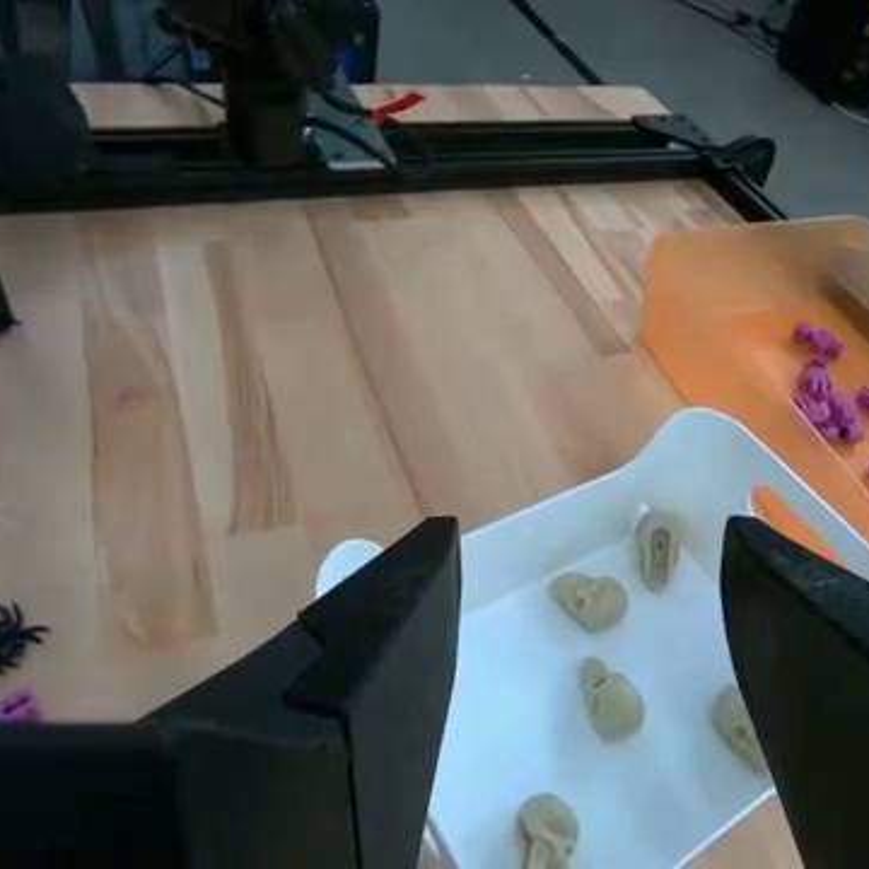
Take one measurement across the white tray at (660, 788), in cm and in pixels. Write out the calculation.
Actual size ≈ 15.2 cm
Edge pixels: (472, 533), (756, 802)
Size in pixels = √((756 − 472)² + (802 − 533)²) = 391 px
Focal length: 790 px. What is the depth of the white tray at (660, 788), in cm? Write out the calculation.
Distance from the camera = focal length × actual size ÷ size in pixels = 790 × 15.2 ÷ 391 = 30.7 cm
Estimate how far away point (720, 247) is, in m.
0.496
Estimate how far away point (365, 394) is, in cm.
42.8
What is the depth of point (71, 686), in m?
0.291
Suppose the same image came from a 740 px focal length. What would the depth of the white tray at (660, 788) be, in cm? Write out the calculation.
Distance from the camera = focal length × actual size ÷ size in pixels = 740 × 15.2 ÷ 391 = 28.8 cm
